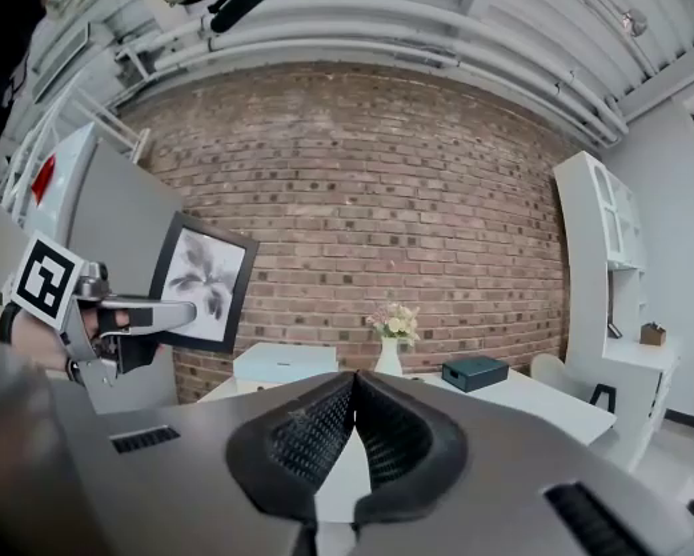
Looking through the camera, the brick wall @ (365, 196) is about ninety centimetres away.
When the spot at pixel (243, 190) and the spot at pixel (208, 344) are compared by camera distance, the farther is the spot at pixel (243, 190).
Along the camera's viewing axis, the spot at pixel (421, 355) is eighty-six centimetres out.
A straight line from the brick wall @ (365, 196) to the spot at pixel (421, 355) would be seventy-eight centimetres long.
